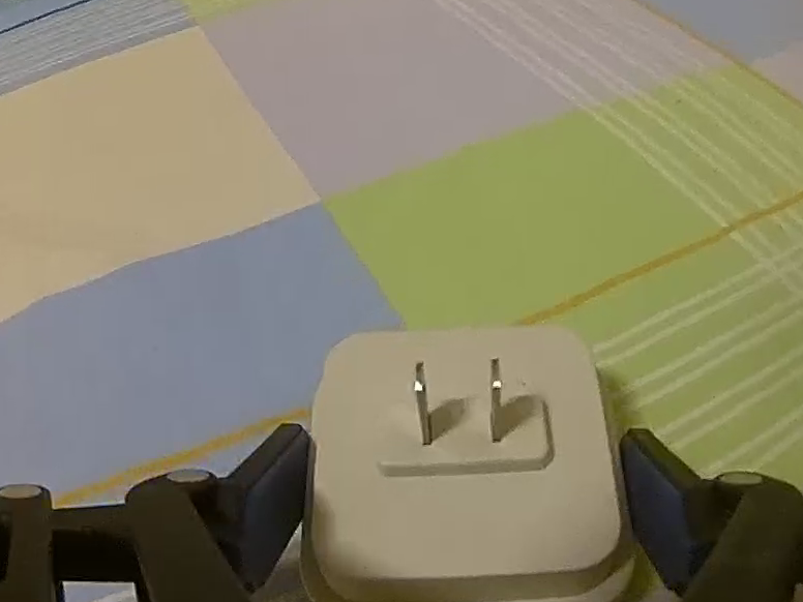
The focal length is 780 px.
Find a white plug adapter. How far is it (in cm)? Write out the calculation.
Position in the image: (468, 510)
Opposite edges: (312, 490), (618, 480)
Span in pixels = sqrt((618 - 312)**2 + (490 - 480)**2) = 306 px
Real span ~ 5.3 cm
Depth = focal length * real span / span in pixels = 780 * 5.3 / 306 = 13.5 cm
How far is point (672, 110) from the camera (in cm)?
26.4
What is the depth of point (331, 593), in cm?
12.2
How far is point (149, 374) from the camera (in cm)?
19.0
